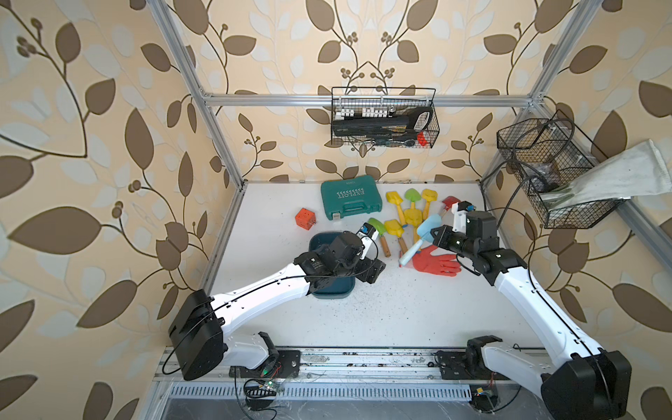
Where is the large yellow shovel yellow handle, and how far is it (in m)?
(413, 217), 1.053 m
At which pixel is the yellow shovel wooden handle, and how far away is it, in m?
(429, 196), 1.155 m
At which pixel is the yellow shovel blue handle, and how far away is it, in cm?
(392, 197), 115.5 cm
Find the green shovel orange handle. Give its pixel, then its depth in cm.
(411, 195), 117.2 cm
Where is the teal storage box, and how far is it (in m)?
(342, 287), 0.837 m
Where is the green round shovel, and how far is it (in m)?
(380, 226), 1.051 m
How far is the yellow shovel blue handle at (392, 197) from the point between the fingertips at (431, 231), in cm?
36.3
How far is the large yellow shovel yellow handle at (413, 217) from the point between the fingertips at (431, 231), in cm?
23.7
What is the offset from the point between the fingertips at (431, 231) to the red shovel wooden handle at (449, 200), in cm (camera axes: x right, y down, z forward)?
18.7, -10.8, 32.2
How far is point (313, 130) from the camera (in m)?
1.03
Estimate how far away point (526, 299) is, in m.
0.49
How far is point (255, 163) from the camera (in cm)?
118.6
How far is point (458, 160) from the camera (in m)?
1.16
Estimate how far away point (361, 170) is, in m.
1.21
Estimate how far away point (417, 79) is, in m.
0.89
